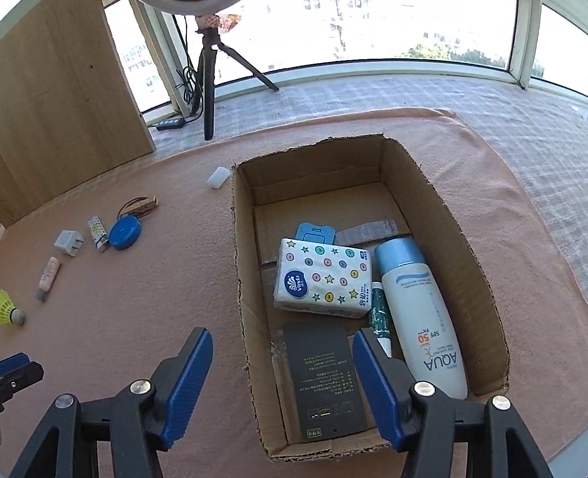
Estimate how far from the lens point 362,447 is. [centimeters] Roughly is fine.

12 centimetres

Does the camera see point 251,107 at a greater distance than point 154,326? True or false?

true

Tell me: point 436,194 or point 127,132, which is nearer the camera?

point 436,194

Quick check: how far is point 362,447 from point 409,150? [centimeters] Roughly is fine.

35 centimetres

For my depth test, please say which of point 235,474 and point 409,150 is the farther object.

point 409,150

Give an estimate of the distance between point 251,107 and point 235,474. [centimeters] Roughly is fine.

55 centimetres

